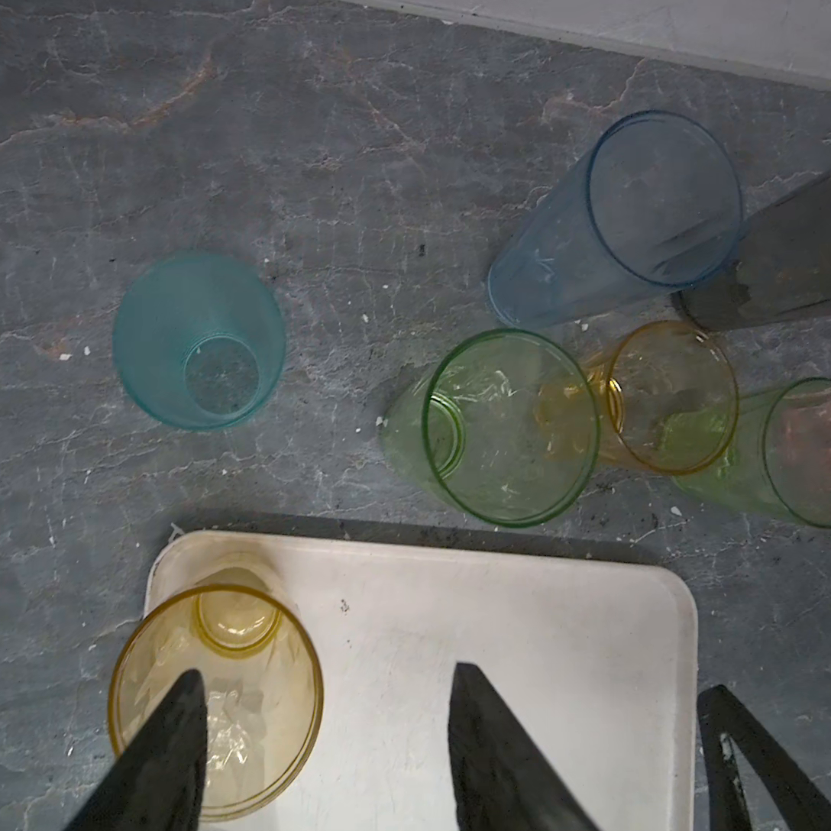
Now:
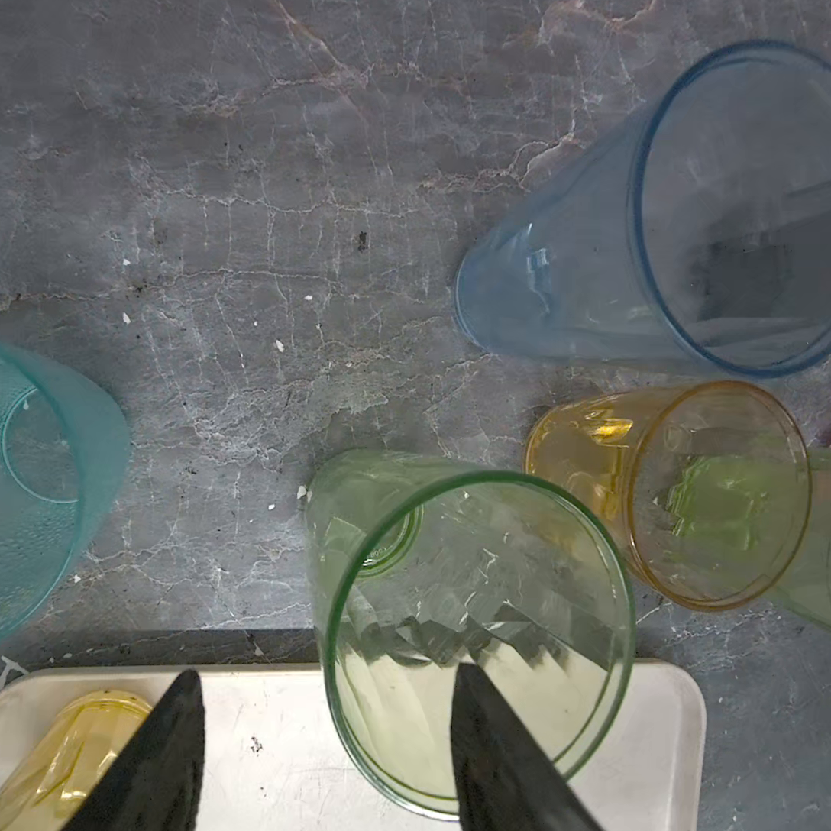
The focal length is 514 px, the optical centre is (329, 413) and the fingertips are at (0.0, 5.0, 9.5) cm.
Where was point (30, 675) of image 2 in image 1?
[189, 535]
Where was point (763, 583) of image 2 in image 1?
[708, 458]
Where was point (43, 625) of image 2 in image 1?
[200, 503]
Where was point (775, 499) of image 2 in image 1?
[713, 399]
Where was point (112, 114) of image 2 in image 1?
[261, 169]
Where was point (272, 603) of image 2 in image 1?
[357, 500]
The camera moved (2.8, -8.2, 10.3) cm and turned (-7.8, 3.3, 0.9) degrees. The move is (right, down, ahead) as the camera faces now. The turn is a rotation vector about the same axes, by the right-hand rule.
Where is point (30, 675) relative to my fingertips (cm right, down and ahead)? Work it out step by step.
Match in image 1: (189, 535)
Lens distortion: small
With the camera's turn undone = (189, 535) rotated by (7.8, -3.3, -0.9) degrees = (162, 467)
Shift in y = 467 - 675 = -208 px
Pixels from centre = 467 - 413 = 54 px
Depth = (focal length * move down - pixels from centre * move ahead) / shift = (514 * (-8.2) - 54 * 10.3) / (-208) = (-4214.8 - 556.2) / (-208) = -4771 / (-208) = 22.9 cm
Right of the camera ≈ -13.3 cm
Down from the camera ≈ 10.9 cm
Offset = (right, down, depth) - fingertips = (-13.3, 10.9, 22.9) - (0.0, 5.0, 9.5) = (-13.3, 5.9, 13.4) cm
Would closing now pinch that exact spot? no
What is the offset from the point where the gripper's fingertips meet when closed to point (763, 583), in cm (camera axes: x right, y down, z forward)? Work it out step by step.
Match in image 1: (708, 458)
Lens distortion: small
With the camera's turn undone = (708, 458) rotated by (7.8, -3.3, -0.9) degrees = (664, 382)
Shift in y = 382 - 583 = -201 px
Pixels from centre = 382 - 413 = -31 px
Depth = (focal length * move down - pixels from centre * move ahead) / shift = (514 * (-8.2) - (-31) * 10.3) / (-201) = (-4214.8 - (-319.3)) / (-201) = -3895.5 / (-201) = 19.4 cm
Right of the camera ≈ 16.4 cm
Down from the camera ≈ 6.0 cm
Offset = (right, down, depth) - fingertips = (16.4, 6.0, 19.4) - (0.0, 5.0, 9.5) = (16.4, 1.0, 9.9) cm
Would closing now pinch that exact spot? no
